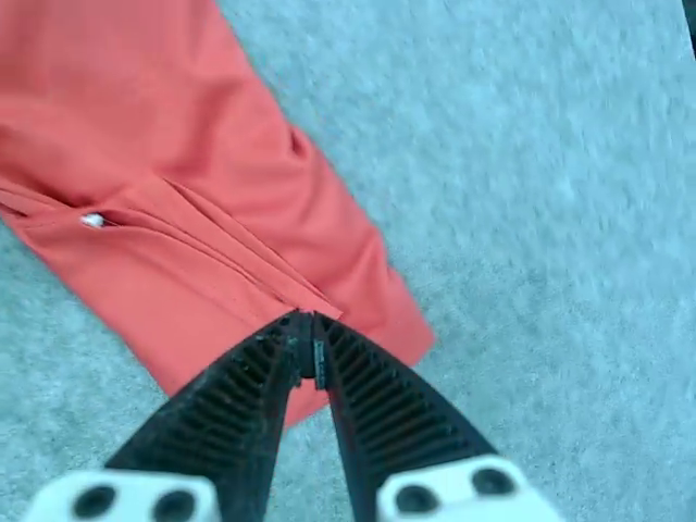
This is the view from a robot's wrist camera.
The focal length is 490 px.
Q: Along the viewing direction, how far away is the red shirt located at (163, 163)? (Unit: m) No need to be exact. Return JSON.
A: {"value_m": 0.23}
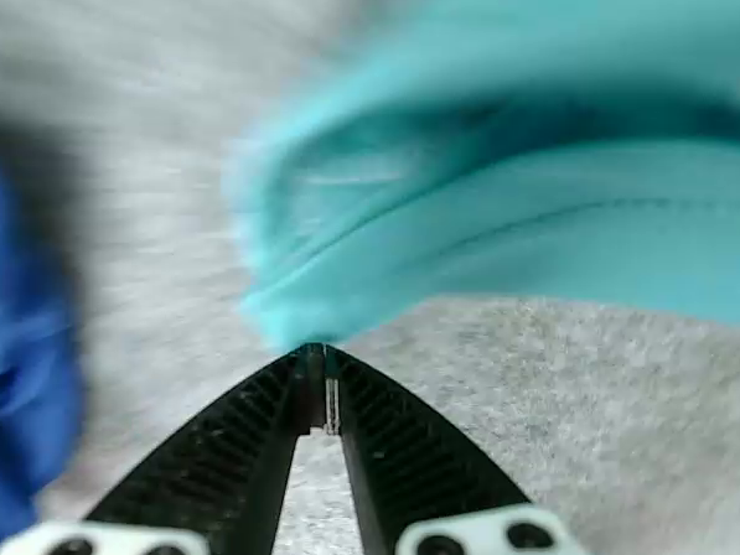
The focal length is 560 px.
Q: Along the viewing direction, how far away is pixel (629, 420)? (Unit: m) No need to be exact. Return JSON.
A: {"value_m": 0.19}
